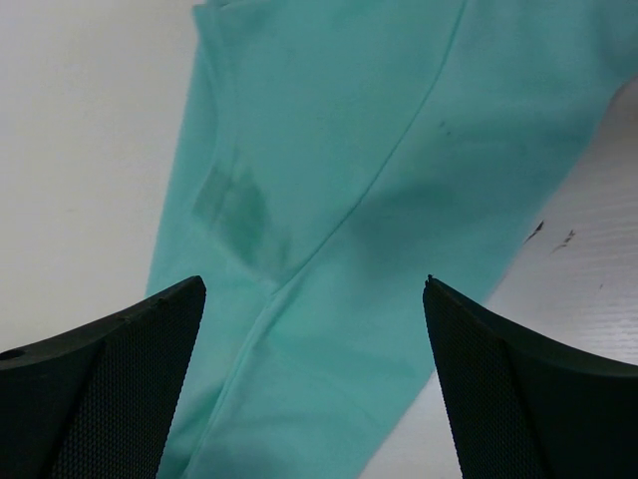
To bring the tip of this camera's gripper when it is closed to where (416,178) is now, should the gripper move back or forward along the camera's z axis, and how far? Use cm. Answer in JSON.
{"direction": "forward", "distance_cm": 5.7}

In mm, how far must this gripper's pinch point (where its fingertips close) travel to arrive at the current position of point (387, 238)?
81

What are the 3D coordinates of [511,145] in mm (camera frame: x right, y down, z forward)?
(89, -44, 188)

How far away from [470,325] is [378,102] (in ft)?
0.456

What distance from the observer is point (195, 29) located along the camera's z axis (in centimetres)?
23.7

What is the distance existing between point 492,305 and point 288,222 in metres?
0.124

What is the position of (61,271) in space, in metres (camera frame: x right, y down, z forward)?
(-0.238, 0.032, 0.346)

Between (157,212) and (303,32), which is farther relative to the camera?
(157,212)

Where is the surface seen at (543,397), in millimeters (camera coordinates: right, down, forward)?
(37, 28, 67)

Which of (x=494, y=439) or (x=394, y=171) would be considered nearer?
(x=494, y=439)

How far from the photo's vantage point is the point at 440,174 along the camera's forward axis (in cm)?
20.2

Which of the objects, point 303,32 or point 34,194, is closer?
point 303,32

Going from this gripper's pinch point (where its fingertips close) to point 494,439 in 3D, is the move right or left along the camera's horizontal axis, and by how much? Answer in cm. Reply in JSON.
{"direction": "right", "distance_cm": 4.3}

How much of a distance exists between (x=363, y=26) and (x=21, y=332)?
1.448 feet

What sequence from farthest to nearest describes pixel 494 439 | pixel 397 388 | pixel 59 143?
pixel 59 143 → pixel 397 388 → pixel 494 439

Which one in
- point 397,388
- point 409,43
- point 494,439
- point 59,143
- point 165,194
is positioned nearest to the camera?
point 494,439

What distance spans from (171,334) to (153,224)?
184 mm

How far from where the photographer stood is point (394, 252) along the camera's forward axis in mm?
219

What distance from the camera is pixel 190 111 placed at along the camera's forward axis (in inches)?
9.83

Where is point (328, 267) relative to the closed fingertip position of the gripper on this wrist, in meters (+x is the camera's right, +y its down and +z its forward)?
(0.006, -0.001, 0.083)

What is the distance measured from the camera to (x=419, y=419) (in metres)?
0.242

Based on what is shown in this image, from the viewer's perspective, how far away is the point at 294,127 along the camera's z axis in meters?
0.225

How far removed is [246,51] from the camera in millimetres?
226

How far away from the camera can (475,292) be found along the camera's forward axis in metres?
0.210

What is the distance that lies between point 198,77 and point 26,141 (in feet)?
0.632

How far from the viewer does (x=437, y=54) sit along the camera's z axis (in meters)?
0.189
